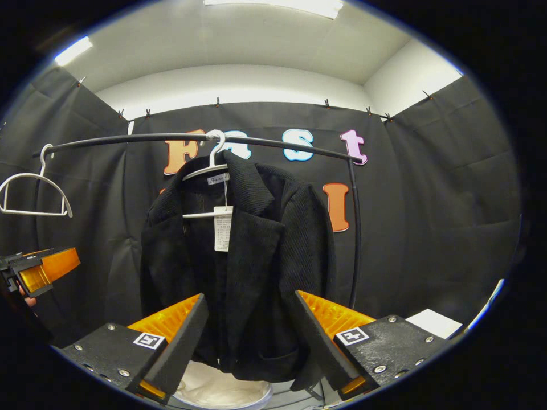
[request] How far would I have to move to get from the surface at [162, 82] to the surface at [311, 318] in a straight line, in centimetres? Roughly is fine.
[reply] 220
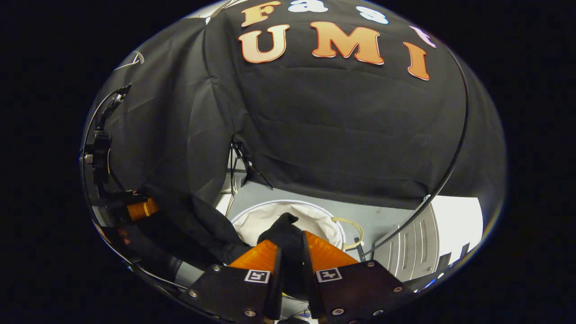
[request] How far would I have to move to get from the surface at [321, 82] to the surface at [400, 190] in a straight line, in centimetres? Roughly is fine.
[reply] 103
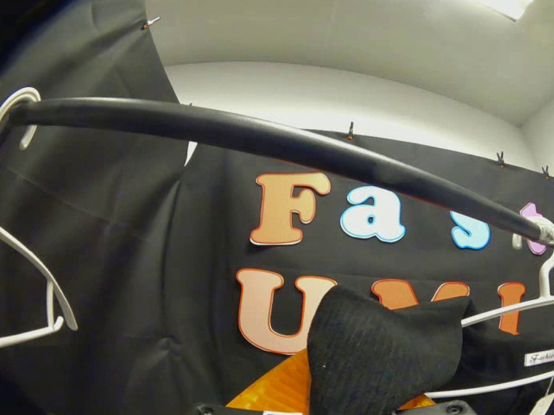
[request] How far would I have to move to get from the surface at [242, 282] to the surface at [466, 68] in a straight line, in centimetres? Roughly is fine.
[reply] 244
